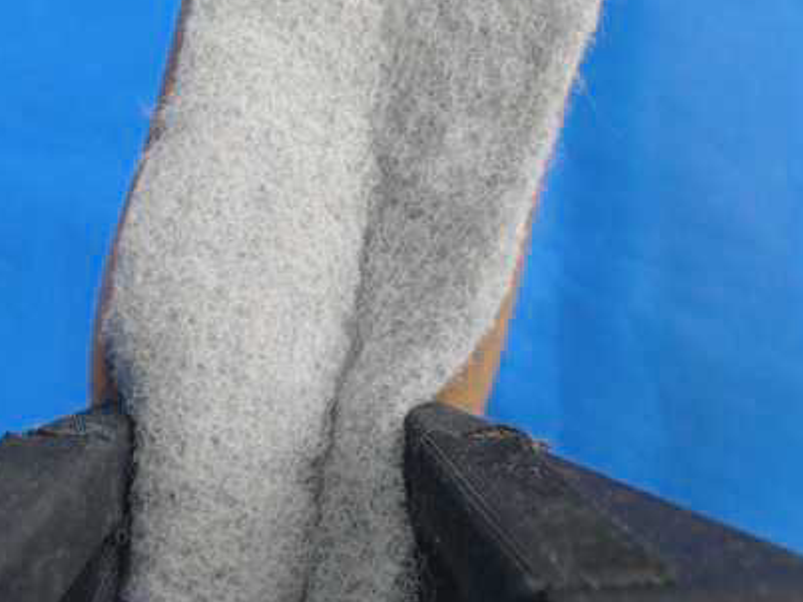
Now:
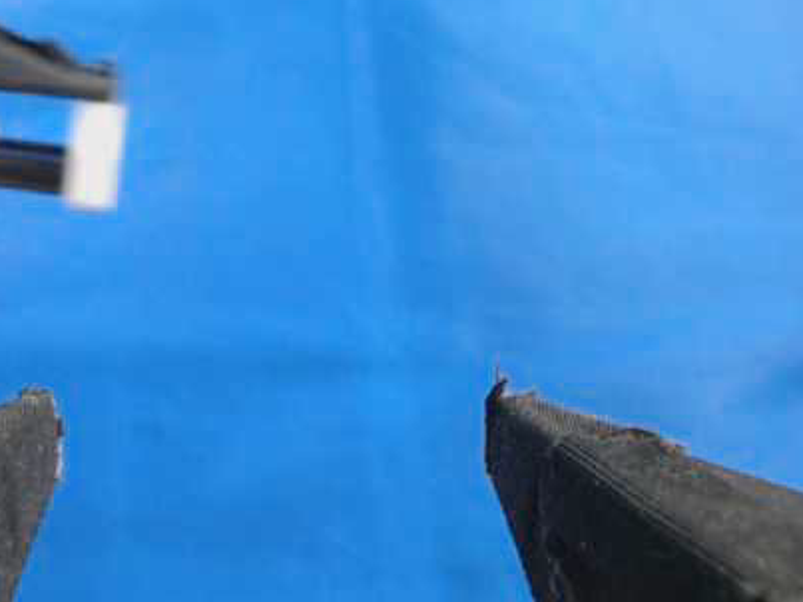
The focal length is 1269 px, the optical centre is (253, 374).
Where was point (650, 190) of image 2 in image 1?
out of view
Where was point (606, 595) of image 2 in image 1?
on the gripper
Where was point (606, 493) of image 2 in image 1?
on the gripper
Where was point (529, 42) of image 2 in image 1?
out of view
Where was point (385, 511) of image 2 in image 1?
hidden
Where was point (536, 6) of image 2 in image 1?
out of view
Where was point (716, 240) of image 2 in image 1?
out of view
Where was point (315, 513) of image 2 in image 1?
hidden
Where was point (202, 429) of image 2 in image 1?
hidden
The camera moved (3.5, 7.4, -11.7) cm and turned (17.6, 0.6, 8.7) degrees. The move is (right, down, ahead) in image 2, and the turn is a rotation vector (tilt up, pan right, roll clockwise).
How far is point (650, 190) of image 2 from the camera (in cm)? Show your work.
In image 1: out of view, so can't triangulate
Depth ≈ 46.2 cm
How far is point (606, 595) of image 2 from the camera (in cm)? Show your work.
In image 1: it moves with the camera, so can't triangulate
Depth ≈ 13.7 cm
